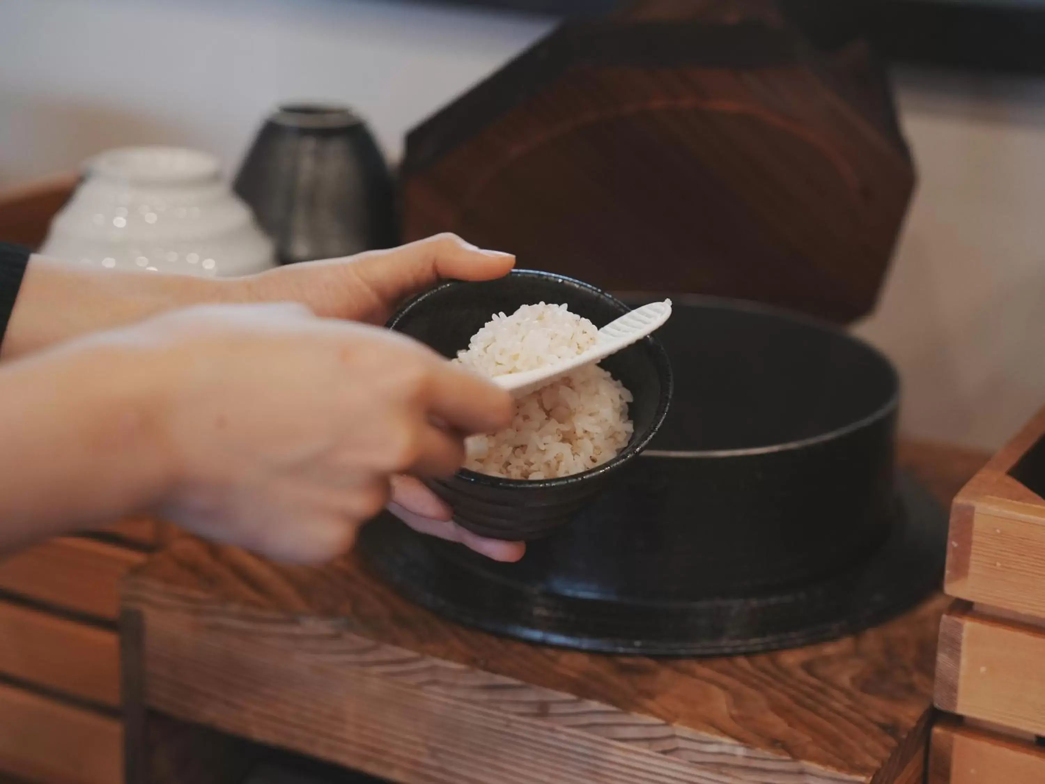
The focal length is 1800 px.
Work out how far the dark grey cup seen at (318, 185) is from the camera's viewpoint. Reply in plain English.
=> 42.8in.
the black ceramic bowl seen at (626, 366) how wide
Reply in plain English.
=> 4.3in, roughly.
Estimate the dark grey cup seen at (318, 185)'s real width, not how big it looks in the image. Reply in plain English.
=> 3.4in
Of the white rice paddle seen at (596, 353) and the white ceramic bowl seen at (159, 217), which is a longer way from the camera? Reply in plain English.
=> It's the white ceramic bowl.
